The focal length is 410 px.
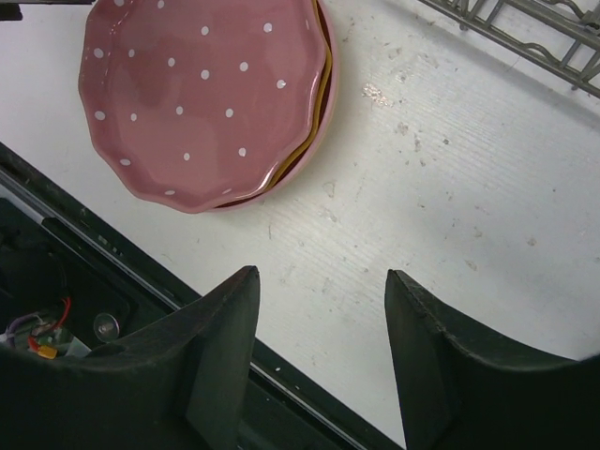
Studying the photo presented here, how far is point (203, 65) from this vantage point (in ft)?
0.972

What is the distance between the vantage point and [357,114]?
0.312 metres

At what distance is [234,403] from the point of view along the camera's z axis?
111mm

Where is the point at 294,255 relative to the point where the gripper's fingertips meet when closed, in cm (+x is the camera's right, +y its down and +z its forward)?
(-1.1, 0.7, 19.2)

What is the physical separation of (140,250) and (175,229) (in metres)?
0.047

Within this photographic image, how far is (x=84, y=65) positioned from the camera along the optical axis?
12.59 inches

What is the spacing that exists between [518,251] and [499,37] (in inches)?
5.95

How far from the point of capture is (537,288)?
279mm

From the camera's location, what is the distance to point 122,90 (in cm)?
32.4

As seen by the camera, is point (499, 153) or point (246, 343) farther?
point (499, 153)

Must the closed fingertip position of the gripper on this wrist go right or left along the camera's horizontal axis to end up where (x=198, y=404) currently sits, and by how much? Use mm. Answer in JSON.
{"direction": "left", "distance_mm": 27}

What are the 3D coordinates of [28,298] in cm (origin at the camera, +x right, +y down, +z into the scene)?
(-23.9, 6.5, 37.4)

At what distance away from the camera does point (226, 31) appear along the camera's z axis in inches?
11.33

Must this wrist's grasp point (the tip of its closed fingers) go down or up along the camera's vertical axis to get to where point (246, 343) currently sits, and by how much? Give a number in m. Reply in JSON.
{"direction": "down", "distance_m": 0.018}

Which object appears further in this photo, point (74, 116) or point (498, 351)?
point (74, 116)

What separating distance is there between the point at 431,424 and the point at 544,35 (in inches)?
11.16

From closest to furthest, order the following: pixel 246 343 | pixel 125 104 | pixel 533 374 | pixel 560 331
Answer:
pixel 533 374, pixel 246 343, pixel 560 331, pixel 125 104

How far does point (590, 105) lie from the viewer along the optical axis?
257mm

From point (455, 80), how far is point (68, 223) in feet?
1.266

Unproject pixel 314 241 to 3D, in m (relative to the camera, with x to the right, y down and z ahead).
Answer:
(0.013, 0.013, 0.334)

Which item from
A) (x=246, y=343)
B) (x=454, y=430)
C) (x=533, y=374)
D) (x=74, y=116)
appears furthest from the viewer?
(x=74, y=116)

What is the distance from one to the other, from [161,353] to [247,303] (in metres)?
0.057

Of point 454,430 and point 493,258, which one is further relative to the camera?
point 493,258

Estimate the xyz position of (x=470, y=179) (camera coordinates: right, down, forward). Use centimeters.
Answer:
(12.4, -3.3, 28.8)

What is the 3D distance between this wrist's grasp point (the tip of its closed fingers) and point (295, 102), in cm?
15.7

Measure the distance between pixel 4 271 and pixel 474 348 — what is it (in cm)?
40.7

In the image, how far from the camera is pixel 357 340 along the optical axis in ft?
1.083
